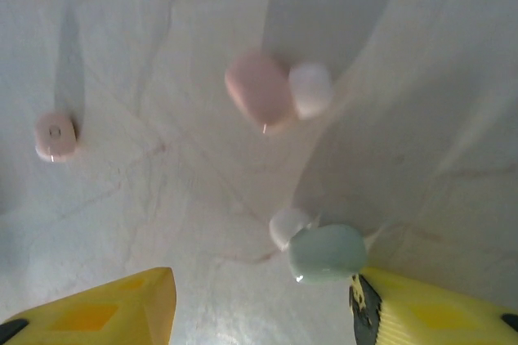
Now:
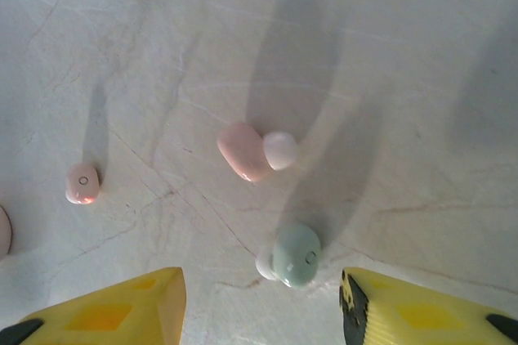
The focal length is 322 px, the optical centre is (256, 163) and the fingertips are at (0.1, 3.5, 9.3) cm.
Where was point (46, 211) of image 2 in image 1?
[16, 167]
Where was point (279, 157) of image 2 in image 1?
[306, 100]
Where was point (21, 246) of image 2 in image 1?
out of view
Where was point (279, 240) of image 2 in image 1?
[298, 206]
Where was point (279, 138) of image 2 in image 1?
[308, 73]
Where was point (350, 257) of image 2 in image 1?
[393, 231]
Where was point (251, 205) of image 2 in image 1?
[264, 163]
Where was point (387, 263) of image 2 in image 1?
[443, 240]
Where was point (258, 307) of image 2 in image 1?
[268, 286]
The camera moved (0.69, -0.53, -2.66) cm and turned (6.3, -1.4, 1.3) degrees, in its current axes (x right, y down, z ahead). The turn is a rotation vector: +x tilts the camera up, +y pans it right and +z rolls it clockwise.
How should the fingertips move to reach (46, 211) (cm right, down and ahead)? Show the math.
Same point in image 1: (16, 167)
Lens distortion: small
Corrected for the turn = (16, 167) rotated by (-6.3, 1.4, -1.3) degrees = (27, 208)
Disparity in x = 27 − 46 = -19 px
Pixels from centre = 27 − 256 = -229 px
Depth = (focal length × move right − pixels from centre × move ahead) ÷ disparity = (322 × 0.69 − (-229) × (-2.66)) ÷ (-19) = (222.18 − 609.14) ÷ (-19) = -386.96 ÷ (-19) = 20.4 cm
Right of the camera ≈ -13.5 cm
Down from the camera ≈ 3.1 cm
From the fingertips = (right, down, depth) − fingertips = (-13.5, 3.1, 20.4) − (0.1, 3.5, 9.3) = (-13.6, -0.4, 11.1) cm
Between the fingers? no
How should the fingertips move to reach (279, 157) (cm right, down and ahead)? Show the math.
Same point in image 1: (306, 100)
Lens distortion: small
Corrected for the turn = (306, 100) rotated by (-6.3, 1.4, -1.3) degrees = (312, 135)
Disparity in x = 312 − 279 = 33 px
Pixels from centre = 312 − 256 = 56 px
Depth = (focal length × move right − pixels from centre × move ahead) ÷ disparity = (322 × 0.69 − 56 × (-2.66)) ÷ 33 = (222.18 − (-148.96)) ÷ 33 = 371.14 ÷ 33 = 11.2 cm
Right of the camera = (x − centre x) × depth ÷ focal length = (279 − 256) × 11.2 ÷ 322 = 0.8 cm
Down from the camera = (y − centre y) × depth ÷ focal length = (157 − 163) × 11.2 ÷ 322 = -0.2 cm
From the fingertips = (right, down, depth) − fingertips = (0.8, -0.2, 11.2) − (0.1, 3.5, 9.3) = (0.7, -3.7, 1.9) cm
Between the fingers? no
